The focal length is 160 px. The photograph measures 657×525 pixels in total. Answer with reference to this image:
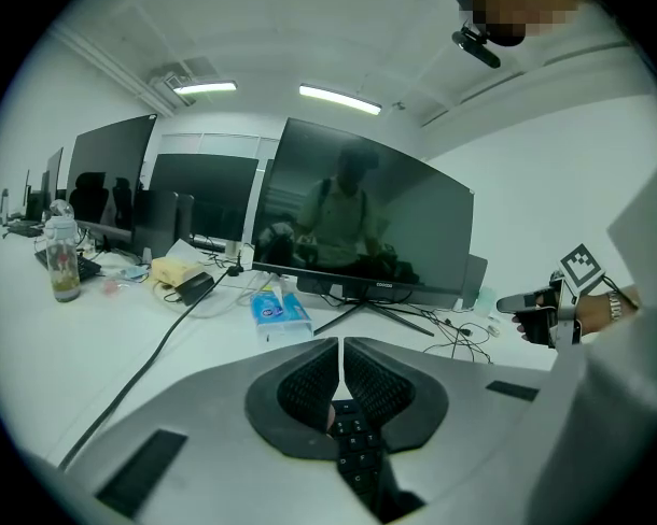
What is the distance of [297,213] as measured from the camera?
12.73 inches

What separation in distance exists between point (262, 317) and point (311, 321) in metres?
0.087

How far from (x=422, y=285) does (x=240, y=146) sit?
336.4cm

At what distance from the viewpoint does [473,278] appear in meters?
0.547

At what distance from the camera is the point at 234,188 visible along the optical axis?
58.7 centimetres

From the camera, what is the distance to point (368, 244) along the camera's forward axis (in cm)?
35.8

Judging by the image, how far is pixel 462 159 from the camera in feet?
4.797

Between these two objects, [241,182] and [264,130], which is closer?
[241,182]

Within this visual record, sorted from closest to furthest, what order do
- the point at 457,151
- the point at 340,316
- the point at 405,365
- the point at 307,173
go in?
the point at 405,365
the point at 307,173
the point at 340,316
the point at 457,151

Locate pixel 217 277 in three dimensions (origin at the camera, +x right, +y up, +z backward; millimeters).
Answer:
(-352, -47, -459)

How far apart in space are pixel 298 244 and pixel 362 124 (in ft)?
10.880

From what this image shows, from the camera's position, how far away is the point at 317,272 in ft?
1.129

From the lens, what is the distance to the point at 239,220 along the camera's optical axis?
0.611m

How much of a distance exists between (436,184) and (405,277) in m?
0.281

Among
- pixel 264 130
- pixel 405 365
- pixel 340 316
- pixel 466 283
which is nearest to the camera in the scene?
pixel 405 365

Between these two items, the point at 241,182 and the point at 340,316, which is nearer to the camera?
the point at 340,316

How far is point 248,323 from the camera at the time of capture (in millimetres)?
305

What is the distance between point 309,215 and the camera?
32.8cm

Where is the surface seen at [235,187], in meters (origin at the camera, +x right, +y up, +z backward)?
(-0.389, 0.307, -0.587)

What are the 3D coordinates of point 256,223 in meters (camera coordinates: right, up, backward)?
(-0.281, 0.152, -0.598)

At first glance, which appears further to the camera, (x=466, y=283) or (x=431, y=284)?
(x=466, y=283)

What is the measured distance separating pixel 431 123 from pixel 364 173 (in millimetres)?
3688

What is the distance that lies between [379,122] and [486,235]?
277.6 cm
